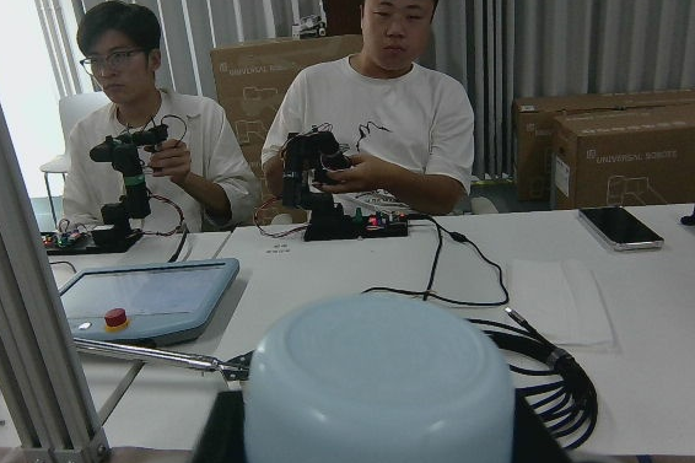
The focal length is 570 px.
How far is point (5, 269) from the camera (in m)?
0.42
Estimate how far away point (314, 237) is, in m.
1.10
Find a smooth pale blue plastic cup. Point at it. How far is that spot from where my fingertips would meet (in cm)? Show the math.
Where the fingertips would meet: pixel (366, 416), depth ≈ 16.0 cm
Smooth pale blue plastic cup: pixel (380, 398), depth ≈ 10.9 cm
Forward = object depth - fingertip depth = 10.9 - 16.0 = -5.1 cm
Right of the fingertips ≈ -0.1 cm
Down from the fingertips ≈ -2.2 cm
Total distance = √(forward² + right² + down²) = √((-5.1)² + (-0.1)² + (-2.2)²) = 5.6 cm
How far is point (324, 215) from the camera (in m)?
1.10
